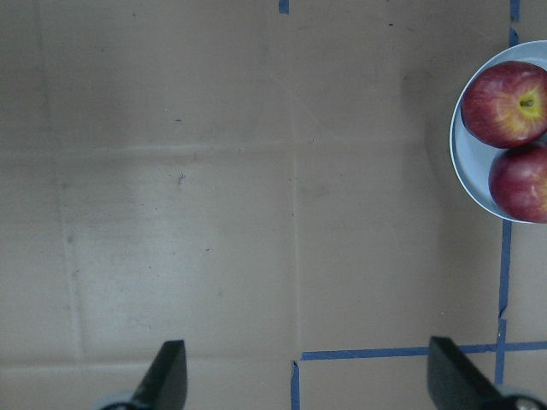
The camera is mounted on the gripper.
Q1. Would it be wrong to say the apple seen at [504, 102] is in the left half of the picture?
A: no B: yes
A1. B

Q2. Should someone push the apple rightward, as the camera sees it, to bring it within the gripper's reach?
A: yes B: no
A2. B

Q3. Is the claim 'the plate seen at [472, 155] is not on the left side of the photo' correct?
A: yes B: no
A3. A

